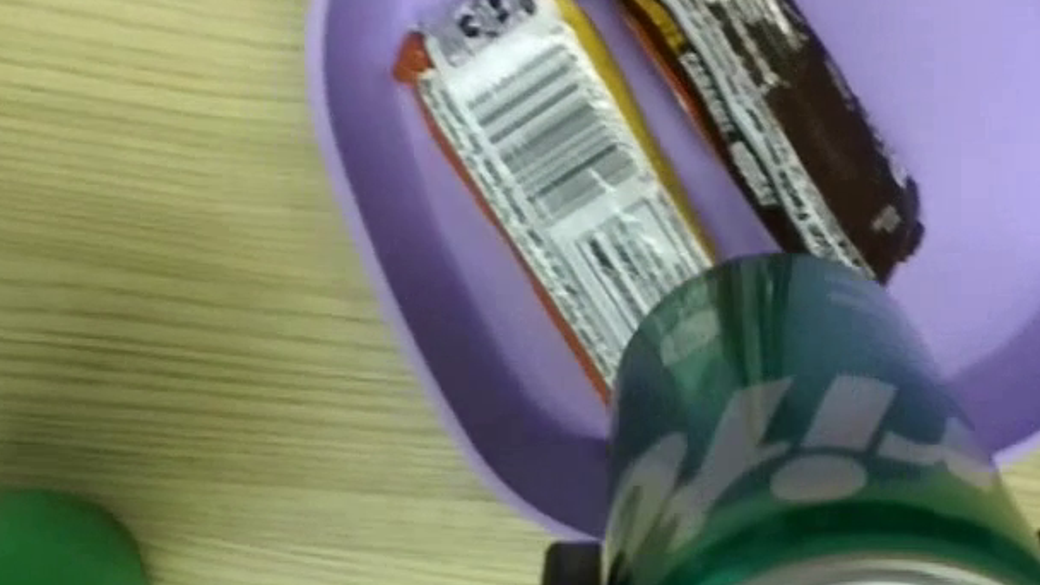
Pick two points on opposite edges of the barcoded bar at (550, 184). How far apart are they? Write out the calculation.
Actual size ≈ 3.9 cm
Endpoints: (492, 221), (643, 127)
Size in the image = √((643 − 492)² + (221 − 127)²) = 178 px
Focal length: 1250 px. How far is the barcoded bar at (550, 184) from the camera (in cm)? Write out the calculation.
Depth = focal length × actual size ÷ size in the image = 1250 × 3.9 ÷ 178 = 27.4 cm
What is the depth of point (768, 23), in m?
0.262
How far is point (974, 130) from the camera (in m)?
0.306
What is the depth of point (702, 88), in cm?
27.7
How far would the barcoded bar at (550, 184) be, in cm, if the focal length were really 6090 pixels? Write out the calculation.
Depth = focal length × actual size ÷ size in the image = 6090 × 3.9 ÷ 178 = 133.4 cm
